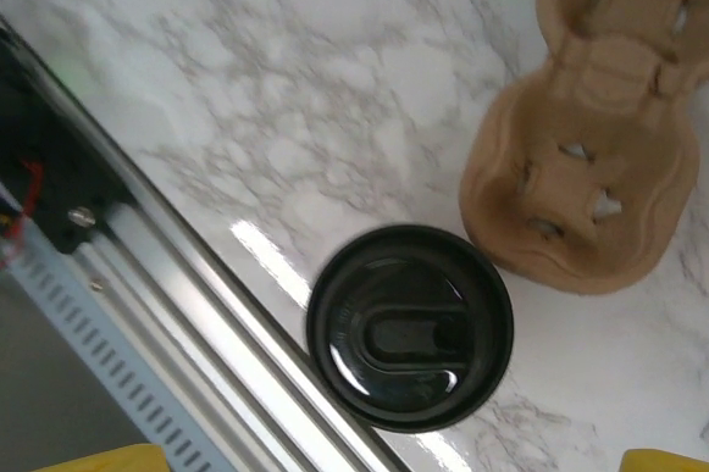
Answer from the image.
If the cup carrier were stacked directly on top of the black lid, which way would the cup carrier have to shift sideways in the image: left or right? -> left
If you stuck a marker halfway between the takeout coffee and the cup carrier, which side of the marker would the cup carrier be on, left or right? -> right
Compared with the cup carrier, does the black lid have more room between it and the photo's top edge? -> yes
